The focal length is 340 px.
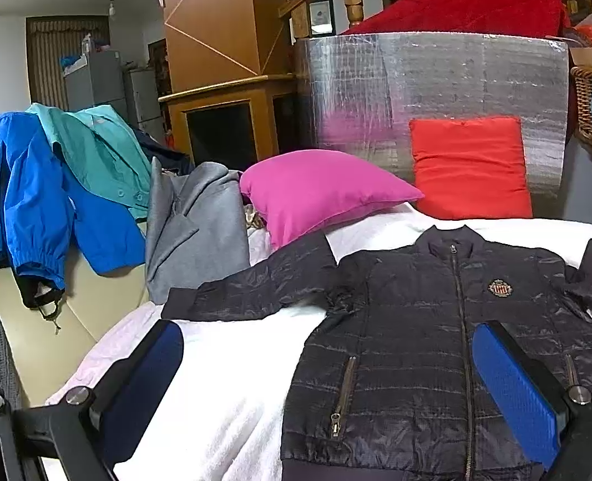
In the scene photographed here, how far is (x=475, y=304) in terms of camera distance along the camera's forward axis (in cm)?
55.8

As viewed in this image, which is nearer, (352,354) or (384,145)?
(352,354)

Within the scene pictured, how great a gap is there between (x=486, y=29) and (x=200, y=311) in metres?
1.268

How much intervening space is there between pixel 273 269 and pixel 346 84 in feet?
2.675

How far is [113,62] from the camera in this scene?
3712 millimetres

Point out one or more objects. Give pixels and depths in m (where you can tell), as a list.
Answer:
- blue jacket (21, 199)
- grey garment (193, 232): 0.862 m
- pink pillow (320, 193): 0.789 m
- white blanket (226, 404): 0.481 m
- small round badge (498, 288): 0.582 m
- red cushion (470, 168): 1.005 m

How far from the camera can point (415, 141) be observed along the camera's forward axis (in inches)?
44.06

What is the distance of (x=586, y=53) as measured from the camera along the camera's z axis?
602 mm

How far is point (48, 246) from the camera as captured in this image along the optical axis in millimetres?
516

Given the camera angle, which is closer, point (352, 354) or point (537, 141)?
point (352, 354)

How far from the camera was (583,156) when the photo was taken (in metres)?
0.949

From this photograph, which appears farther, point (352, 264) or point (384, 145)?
point (384, 145)

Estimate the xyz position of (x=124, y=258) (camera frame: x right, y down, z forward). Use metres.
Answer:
(-0.404, 0.045, 0.727)

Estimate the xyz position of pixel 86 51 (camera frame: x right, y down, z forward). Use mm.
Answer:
(-2799, -2385, 3301)

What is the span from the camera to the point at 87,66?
3.357m

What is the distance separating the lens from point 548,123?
937 mm

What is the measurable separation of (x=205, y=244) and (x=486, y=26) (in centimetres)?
118.3

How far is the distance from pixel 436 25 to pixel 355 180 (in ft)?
2.342
